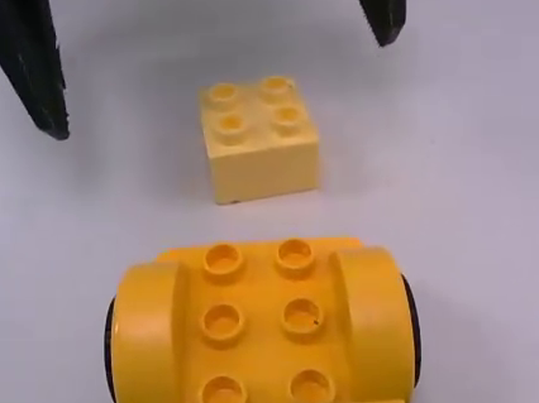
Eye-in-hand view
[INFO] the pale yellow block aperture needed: 3.2 cm.
